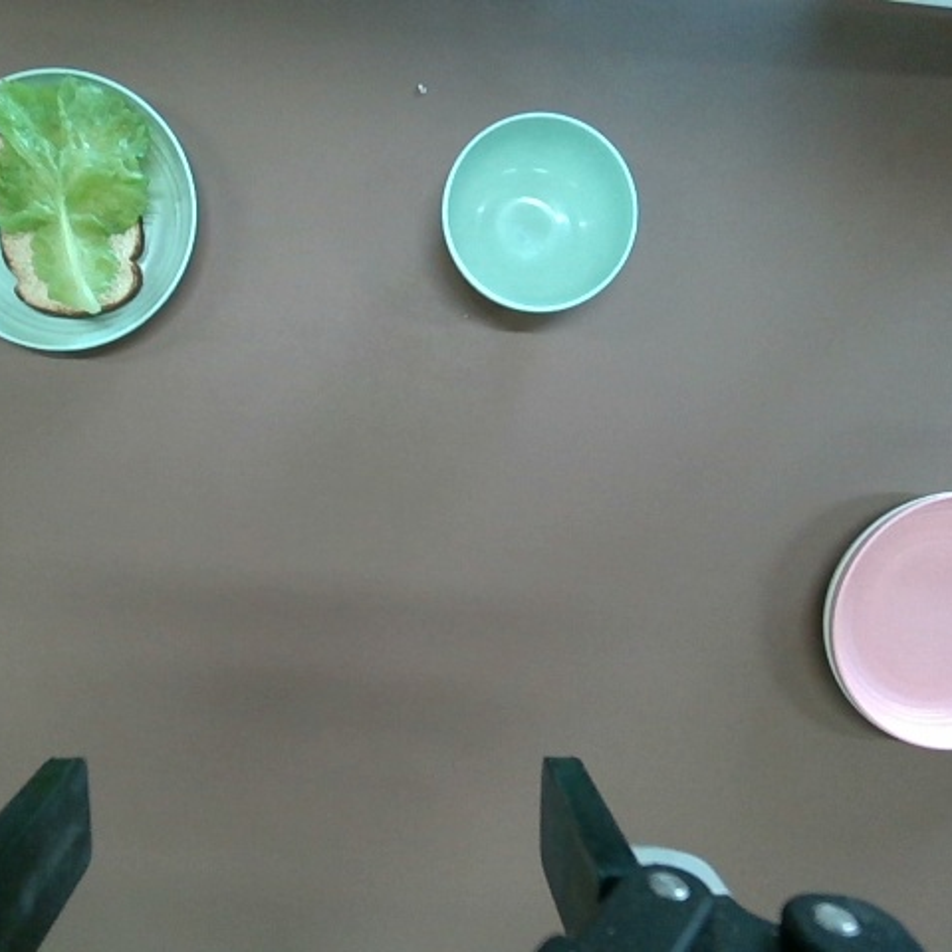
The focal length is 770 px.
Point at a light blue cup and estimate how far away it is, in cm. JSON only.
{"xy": [542, 193], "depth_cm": 55.6}
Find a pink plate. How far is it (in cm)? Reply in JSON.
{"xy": [911, 590], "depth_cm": 58.2}
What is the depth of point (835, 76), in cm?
56.6
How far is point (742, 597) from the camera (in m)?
0.593
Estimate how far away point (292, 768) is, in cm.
60.0
